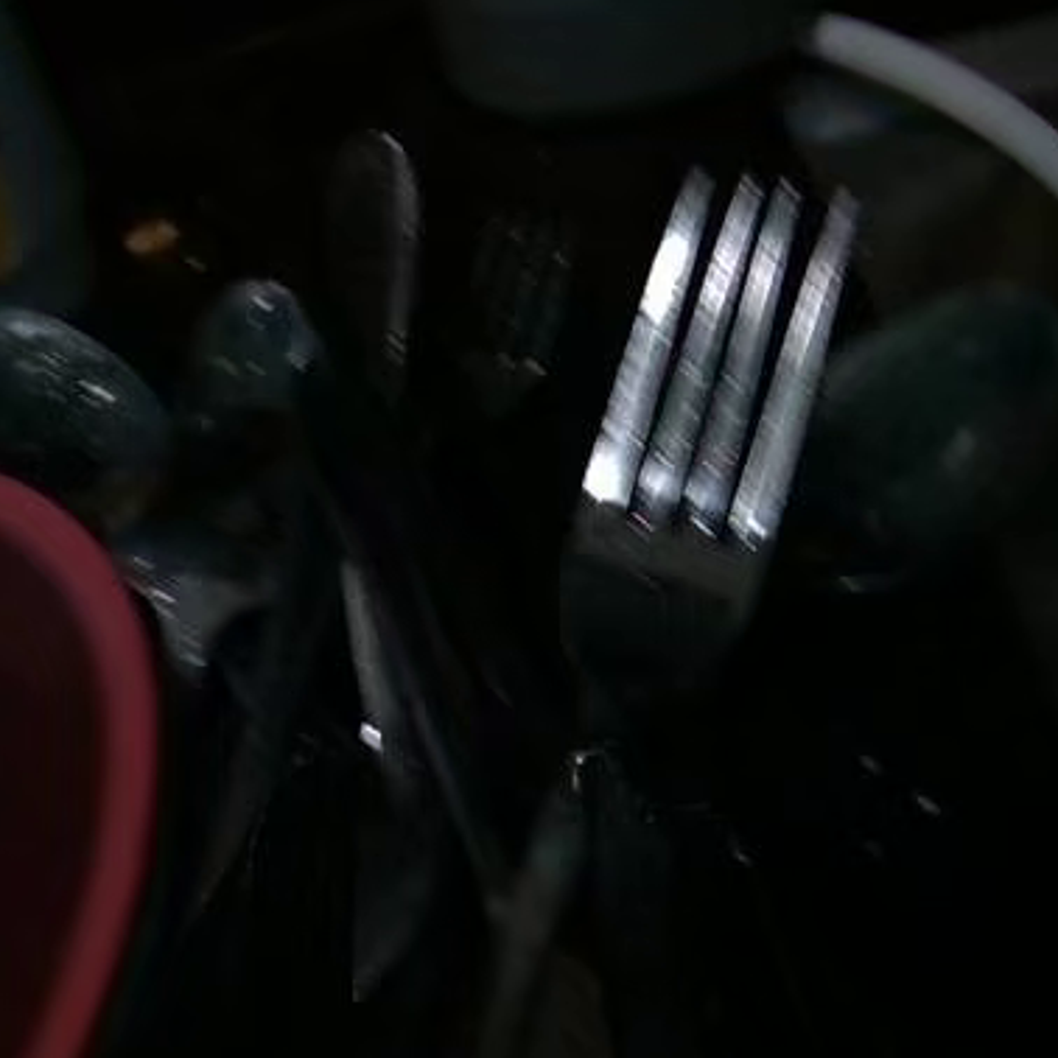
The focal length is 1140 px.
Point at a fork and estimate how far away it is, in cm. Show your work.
Position in the image: (706, 412)
Edge pixels: (615, 714), (779, 182)
Apparent span = sqrt((779 - 615)**2 + (714 - 182)**2) = 557 px
True span ~ 7.0 cm
Depth = focal length * true span / apparent span = 1140 * 7.0 / 557 = 14.3 cm
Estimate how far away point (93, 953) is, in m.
0.151
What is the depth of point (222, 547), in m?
0.203
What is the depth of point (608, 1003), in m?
0.079
